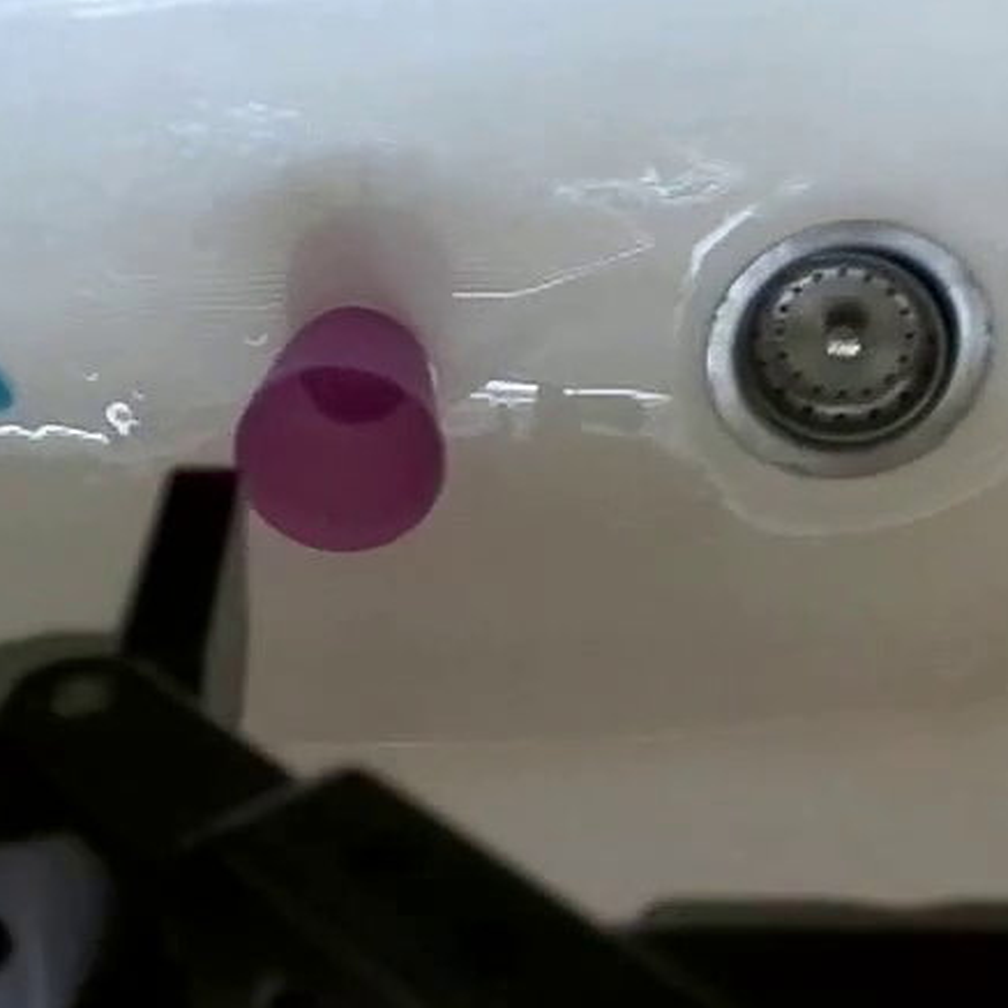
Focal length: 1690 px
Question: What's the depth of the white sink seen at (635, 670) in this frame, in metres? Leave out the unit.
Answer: 0.742

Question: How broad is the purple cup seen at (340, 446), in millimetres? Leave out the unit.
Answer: 79

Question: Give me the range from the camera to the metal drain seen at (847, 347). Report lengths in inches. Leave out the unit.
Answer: 26.9

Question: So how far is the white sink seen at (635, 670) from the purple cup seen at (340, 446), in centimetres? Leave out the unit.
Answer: 18.5

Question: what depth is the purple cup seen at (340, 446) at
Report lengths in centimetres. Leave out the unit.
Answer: 65.5

